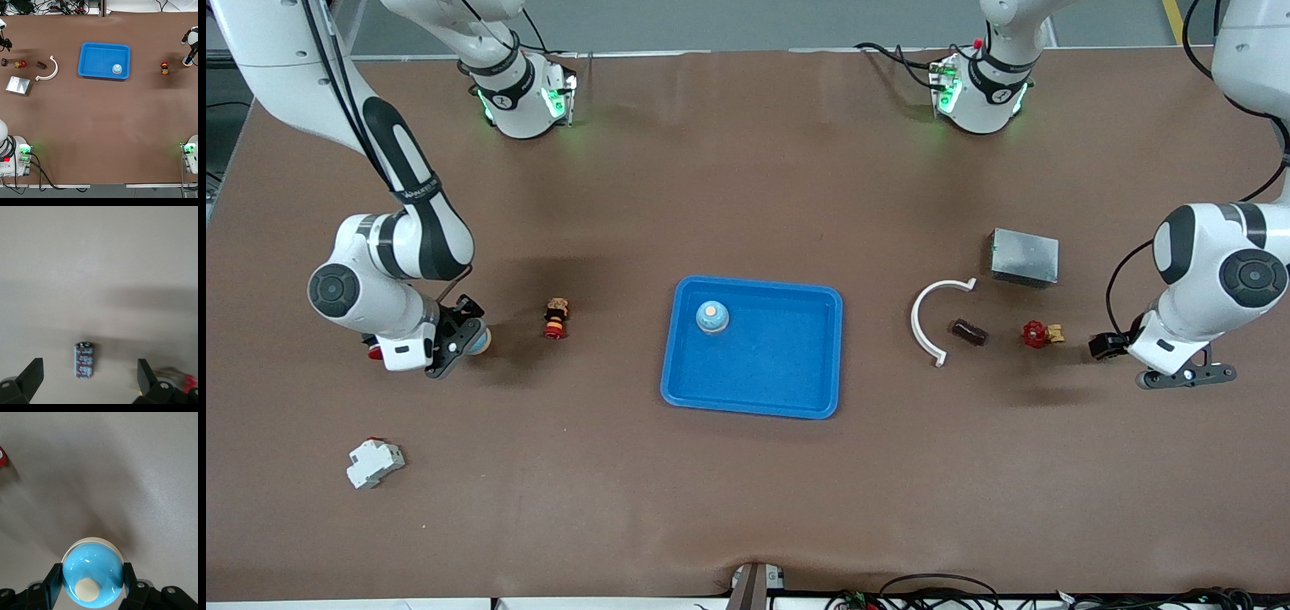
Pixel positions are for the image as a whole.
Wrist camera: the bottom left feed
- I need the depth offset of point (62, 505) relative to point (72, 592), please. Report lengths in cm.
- 4.3 cm.
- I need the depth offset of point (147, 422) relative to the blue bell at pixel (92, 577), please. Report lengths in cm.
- 2.3 cm.
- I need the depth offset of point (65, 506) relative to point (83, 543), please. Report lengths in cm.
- 2.6 cm.
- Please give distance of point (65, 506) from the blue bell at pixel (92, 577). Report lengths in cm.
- 8.2 cm.
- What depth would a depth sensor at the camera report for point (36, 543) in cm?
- 18.7 cm.
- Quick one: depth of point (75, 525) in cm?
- 17.8 cm.
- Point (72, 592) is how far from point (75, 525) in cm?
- 6.9 cm.
